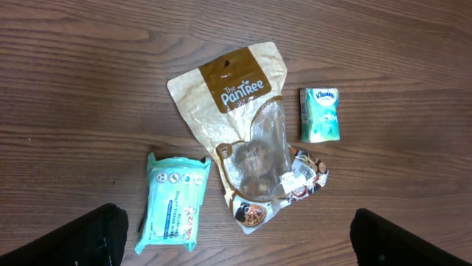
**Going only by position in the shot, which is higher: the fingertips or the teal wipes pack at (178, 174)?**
the teal wipes pack at (178, 174)

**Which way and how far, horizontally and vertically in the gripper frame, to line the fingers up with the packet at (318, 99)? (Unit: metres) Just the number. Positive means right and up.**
[0.111, -0.028]

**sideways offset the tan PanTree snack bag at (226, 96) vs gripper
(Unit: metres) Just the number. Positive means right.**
-0.012

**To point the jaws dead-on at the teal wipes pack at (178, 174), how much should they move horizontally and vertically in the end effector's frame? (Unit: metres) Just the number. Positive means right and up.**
[-0.072, -0.102]

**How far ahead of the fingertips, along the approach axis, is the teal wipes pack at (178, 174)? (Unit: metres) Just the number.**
0.170

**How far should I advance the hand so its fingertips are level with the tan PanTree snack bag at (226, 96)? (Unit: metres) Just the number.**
0.205

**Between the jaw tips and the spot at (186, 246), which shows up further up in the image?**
the jaw tips

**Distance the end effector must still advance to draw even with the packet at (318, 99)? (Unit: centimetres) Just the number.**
24.0

